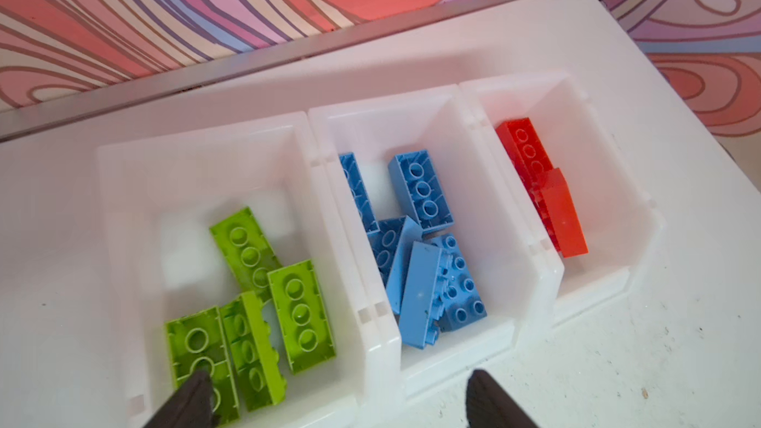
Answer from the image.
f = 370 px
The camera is 0.28 m above the table.
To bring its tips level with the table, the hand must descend 0.18 m.
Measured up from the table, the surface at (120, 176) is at 0.08 m.
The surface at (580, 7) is 0.00 m above the table.
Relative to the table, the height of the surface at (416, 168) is 0.03 m.
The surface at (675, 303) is 0.00 m above the table.
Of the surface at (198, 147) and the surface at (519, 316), the surface at (519, 316) is lower.
